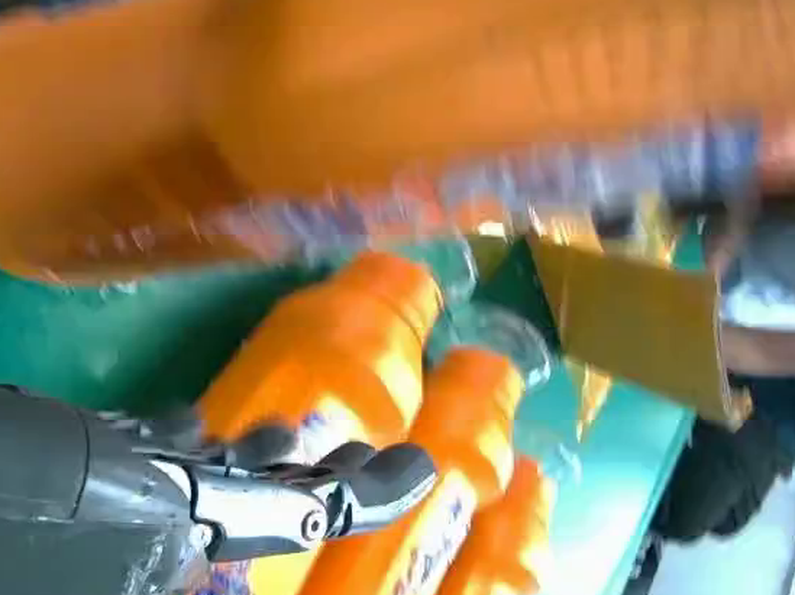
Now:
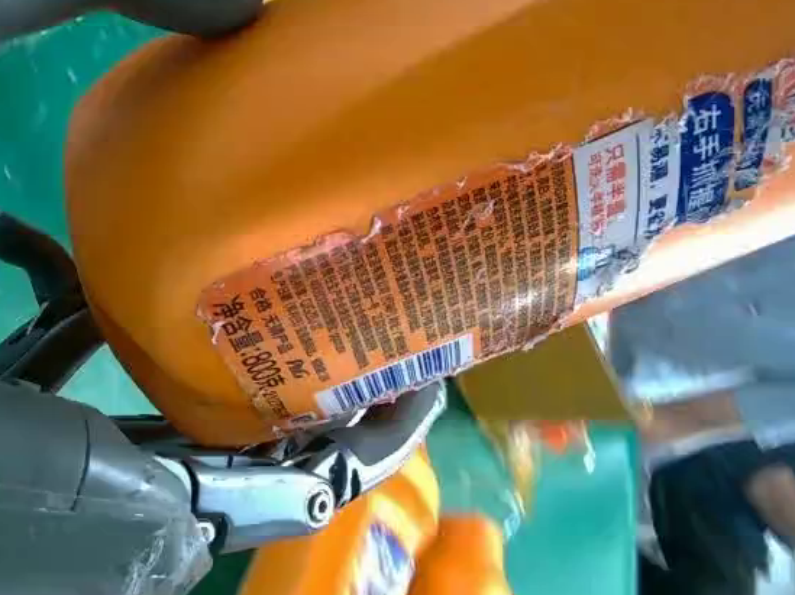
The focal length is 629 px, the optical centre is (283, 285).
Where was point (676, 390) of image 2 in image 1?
[779, 316]
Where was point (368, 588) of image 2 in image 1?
[427, 549]
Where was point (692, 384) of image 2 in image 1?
out of view
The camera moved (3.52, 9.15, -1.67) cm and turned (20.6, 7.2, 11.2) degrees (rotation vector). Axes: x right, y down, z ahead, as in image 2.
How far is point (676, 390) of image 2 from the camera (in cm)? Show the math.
Match in image 1: (779, 316)
Lens distortion: small
Corrected for the turn = (779, 316) rotated by (-20.6, -7.2, -11.2) degrees = (703, 451)
Disparity in y = 451 - 390 = 61 px
Pixels from centre = 451 - 285 = 166 px
Depth = (focal length · move down - pixels from centre · move ahead) / disparity = (629 · 9.15 - 166 · (-1.67)) / 61 = (5755.35 - (-277.22)) / 61 = 6032.57 / 61 = 98.9 cm
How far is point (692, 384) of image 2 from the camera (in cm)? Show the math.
Match in image 1: out of view, so can't triangulate
Estimated depth ≈ 95.9 cm
